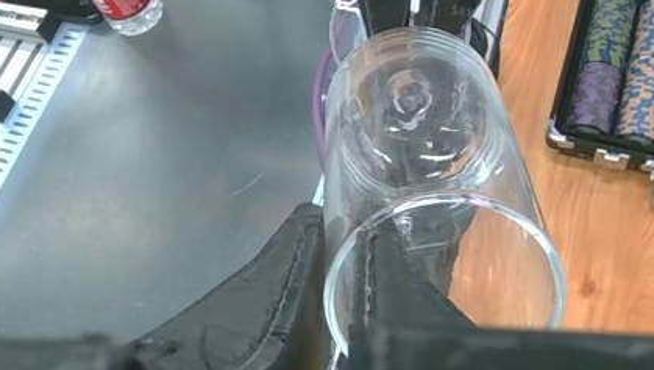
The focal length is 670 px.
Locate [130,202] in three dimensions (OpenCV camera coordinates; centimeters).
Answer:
(-19.7, 1.6, 68.6)

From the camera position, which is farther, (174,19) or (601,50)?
(174,19)

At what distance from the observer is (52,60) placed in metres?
0.79

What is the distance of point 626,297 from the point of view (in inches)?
21.74

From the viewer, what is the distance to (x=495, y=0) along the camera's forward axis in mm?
695

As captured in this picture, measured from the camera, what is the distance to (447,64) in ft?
0.61

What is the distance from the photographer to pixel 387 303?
9.2 cm

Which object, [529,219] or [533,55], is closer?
[529,219]

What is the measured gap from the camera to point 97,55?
77.7 centimetres

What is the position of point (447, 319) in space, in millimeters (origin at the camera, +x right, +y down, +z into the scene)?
(15, 17, 85)

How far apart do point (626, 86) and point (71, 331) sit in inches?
21.93

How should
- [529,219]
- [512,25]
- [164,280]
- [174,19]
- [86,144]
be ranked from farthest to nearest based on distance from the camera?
1. [174,19]
2. [86,144]
3. [512,25]
4. [164,280]
5. [529,219]

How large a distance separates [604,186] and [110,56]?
55.0cm

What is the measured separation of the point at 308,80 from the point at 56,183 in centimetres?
28.4

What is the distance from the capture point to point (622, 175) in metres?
0.59

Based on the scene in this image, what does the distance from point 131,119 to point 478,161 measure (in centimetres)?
62.4

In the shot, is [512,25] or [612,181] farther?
[512,25]

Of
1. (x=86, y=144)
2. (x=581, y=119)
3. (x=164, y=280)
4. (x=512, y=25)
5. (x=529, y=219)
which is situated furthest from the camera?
(x=86, y=144)

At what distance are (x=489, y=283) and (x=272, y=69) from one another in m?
0.59

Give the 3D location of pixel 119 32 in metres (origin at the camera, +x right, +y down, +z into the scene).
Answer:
(-0.239, -0.178, 0.777)

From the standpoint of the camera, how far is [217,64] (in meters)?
0.74

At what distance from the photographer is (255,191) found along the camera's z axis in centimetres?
66.1

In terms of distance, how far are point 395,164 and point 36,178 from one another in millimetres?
650
